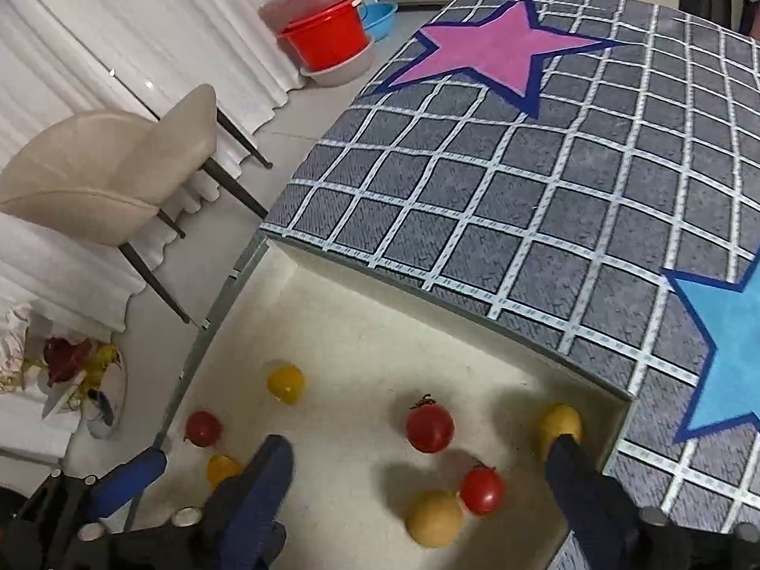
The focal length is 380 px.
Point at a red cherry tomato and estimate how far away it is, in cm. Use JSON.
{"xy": [429, 429], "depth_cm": 15.4}
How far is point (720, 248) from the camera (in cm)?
15.5
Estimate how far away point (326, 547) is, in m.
0.164
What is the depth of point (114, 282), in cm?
107.7
